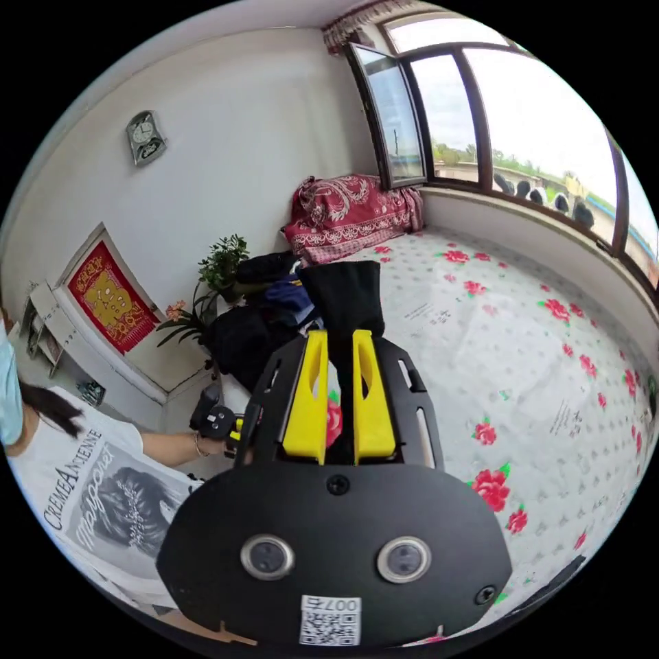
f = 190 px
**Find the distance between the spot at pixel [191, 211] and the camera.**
97.3 centimetres.

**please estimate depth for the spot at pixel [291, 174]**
116.3 centimetres.

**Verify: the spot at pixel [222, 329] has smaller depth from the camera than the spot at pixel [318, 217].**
Yep.

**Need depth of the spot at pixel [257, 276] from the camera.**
84.6 centimetres.

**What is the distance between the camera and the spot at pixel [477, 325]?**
63.0 centimetres.

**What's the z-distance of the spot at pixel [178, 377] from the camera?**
174.5 centimetres.

